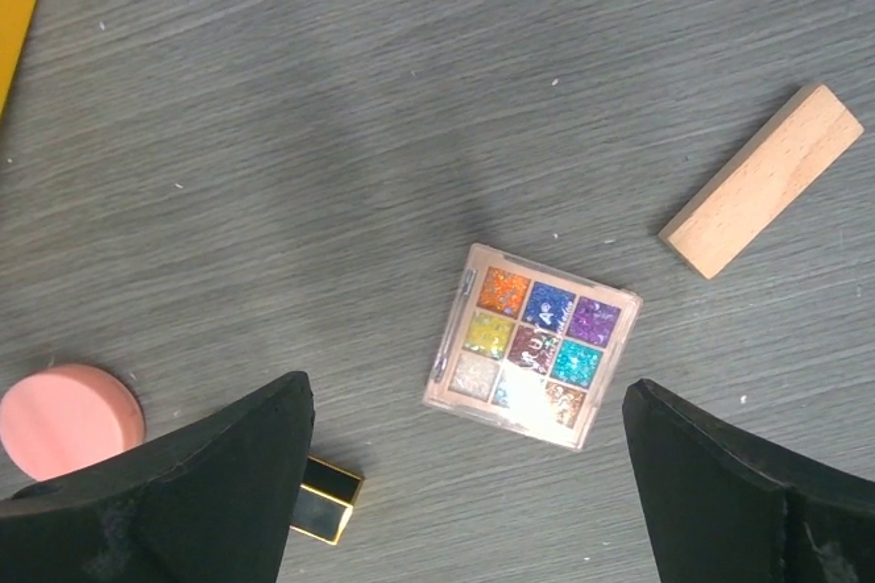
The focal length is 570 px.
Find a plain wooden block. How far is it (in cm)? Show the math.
Pixel: (804, 137)
Edge pixels: (684, 257), (839, 102)
Size in the image = √((839 − 684)² + (257 − 102)²) = 219 px
Real size ≈ 7.5 cm
Depth = focal length × real size ÷ size in the image = 570 × 7.5 ÷ 219 = 19.5 cm
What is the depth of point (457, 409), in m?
0.241
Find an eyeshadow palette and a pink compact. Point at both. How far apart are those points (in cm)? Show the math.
Eyeshadow palette: at (540, 323), depth ≈ 23.0 cm
Pink compact: at (71, 415), depth ≈ 23.9 cm
Gap in the image plane ≈ 20.2 cm
Depth gap = 23.9 − 23.0 = 0.9 cm
Straight-line distance = √(gap in the image plane² + depth gap²) = √(20.2² + 0.9²) = 20.2 cm
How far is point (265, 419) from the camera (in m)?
0.117
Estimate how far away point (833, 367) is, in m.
0.239
